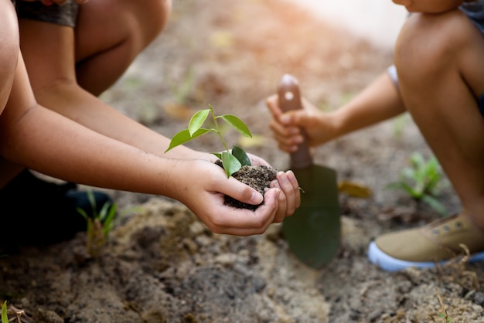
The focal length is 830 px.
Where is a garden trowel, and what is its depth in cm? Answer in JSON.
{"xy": [315, 196], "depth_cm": 125.3}
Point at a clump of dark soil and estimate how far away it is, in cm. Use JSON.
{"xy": [252, 181], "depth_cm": 97.9}
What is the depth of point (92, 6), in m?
1.19
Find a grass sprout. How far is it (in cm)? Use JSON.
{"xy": [98, 224], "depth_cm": 116.4}
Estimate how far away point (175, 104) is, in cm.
159.2
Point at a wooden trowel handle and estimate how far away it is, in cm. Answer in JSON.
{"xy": [291, 104], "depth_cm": 122.6}
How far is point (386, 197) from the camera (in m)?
1.37
